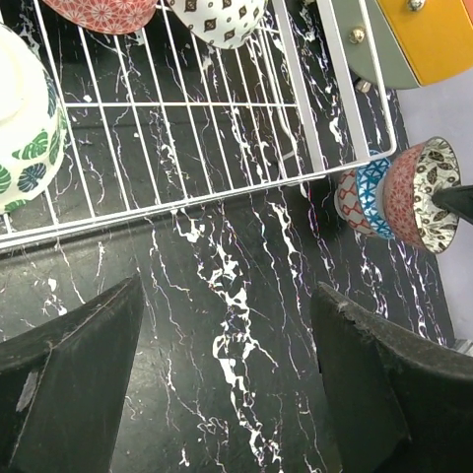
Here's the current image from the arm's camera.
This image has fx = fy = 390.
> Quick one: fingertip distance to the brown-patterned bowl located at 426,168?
35.9 centimetres
